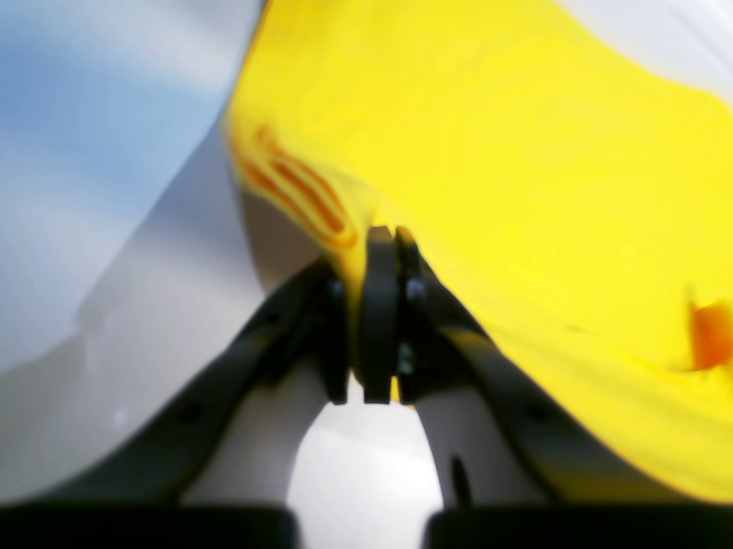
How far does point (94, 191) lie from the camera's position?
18.6 centimetres

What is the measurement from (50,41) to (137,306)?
0.127 metres

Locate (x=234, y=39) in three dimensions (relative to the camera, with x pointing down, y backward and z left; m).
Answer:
(-0.120, -0.213, 0.068)

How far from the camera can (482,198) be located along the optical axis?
253mm

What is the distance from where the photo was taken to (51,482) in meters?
0.167

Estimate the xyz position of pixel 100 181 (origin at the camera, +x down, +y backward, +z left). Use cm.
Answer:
(-4.2, -18.7, 12.0)

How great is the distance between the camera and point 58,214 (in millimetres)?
179

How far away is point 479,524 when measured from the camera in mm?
39

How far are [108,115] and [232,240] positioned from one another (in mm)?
79

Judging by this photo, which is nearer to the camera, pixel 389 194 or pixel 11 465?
pixel 11 465

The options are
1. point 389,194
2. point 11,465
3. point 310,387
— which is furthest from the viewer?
point 389,194

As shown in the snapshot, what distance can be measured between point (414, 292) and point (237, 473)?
0.168 ft

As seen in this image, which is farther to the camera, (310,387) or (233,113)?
(233,113)

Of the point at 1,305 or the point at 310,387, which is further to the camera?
the point at 1,305

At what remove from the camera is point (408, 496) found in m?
0.226

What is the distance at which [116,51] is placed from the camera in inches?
7.69

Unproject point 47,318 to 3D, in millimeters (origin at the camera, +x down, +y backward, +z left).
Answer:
(18, -173, 134)

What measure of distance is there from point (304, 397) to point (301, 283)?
2.6 centimetres

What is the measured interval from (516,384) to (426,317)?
2.4 centimetres

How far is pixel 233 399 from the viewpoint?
6.4 centimetres

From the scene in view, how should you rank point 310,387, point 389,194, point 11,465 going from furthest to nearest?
point 389,194, point 11,465, point 310,387

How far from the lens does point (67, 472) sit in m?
0.170

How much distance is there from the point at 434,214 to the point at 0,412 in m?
0.219
